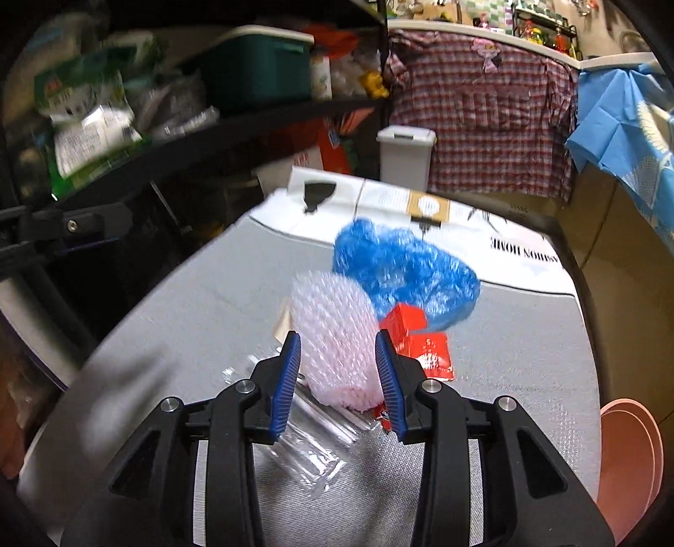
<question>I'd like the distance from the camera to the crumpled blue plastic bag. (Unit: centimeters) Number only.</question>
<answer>22.7</answer>
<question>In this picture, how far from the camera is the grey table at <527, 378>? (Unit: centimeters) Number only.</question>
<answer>15.3</answer>
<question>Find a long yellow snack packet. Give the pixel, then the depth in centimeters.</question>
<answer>No long yellow snack packet in this image.</answer>
